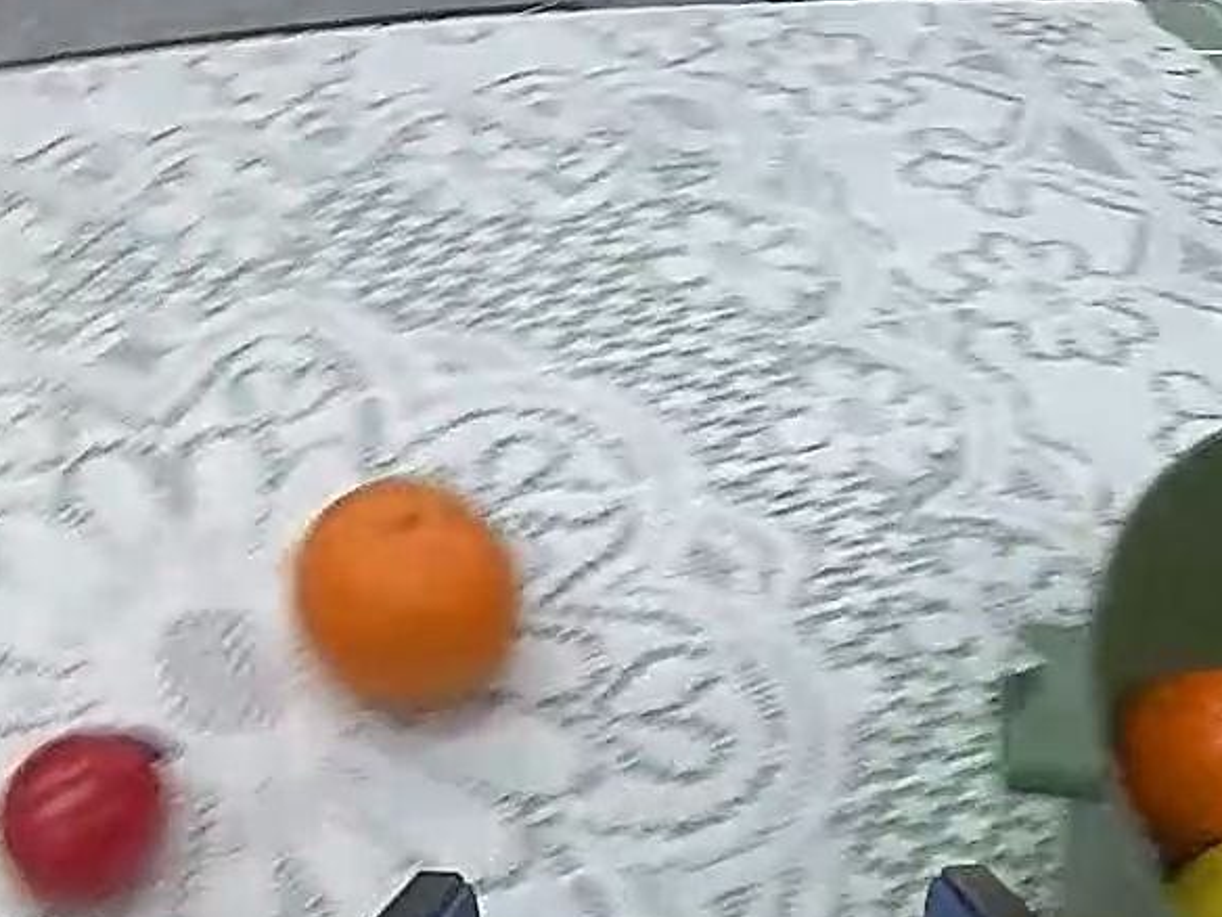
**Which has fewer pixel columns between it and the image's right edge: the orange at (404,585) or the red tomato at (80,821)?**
the orange

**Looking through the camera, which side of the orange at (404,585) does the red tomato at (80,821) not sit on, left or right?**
right

